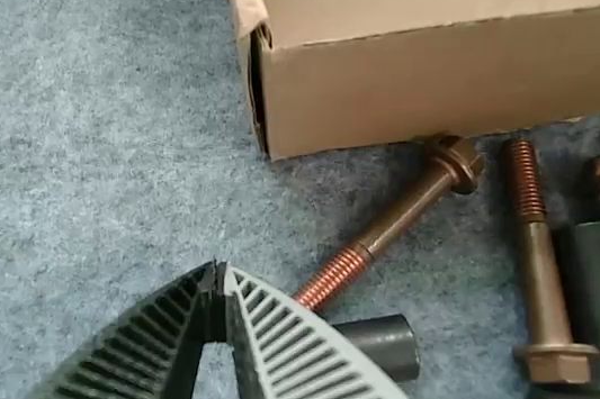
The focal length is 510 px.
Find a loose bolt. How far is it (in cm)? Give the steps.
Pixel: (396, 220)
Edges: (344, 287), (471, 143)
Span in pixels = sqrt((471 - 344)^2 + (287 - 143)^2) = 192 px
Actual span ≈ 5.6 cm
Distance = focal length * actual span / span in pixels = 510 * 5.6 / 192 = 14.9 cm
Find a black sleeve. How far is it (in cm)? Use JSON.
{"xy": [382, 345], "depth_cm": 13.0}
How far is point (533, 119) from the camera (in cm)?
15.5
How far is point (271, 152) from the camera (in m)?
0.15
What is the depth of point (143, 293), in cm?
15.3
